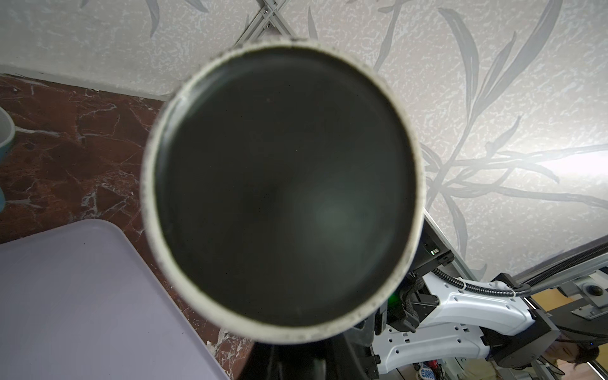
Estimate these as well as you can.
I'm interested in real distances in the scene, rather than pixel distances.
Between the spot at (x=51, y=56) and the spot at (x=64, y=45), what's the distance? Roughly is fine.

about 3 centimetres

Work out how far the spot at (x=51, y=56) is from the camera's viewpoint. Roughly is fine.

about 39 centimetres

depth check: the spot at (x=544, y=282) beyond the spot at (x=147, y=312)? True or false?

true

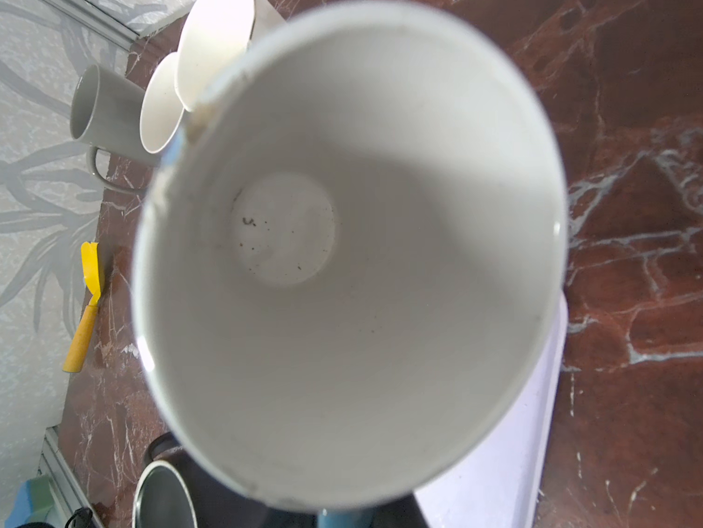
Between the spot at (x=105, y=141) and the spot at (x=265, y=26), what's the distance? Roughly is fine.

about 25 centimetres

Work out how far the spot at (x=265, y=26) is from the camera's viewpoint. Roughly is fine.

about 18 centimetres

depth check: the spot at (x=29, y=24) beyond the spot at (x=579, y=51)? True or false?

true

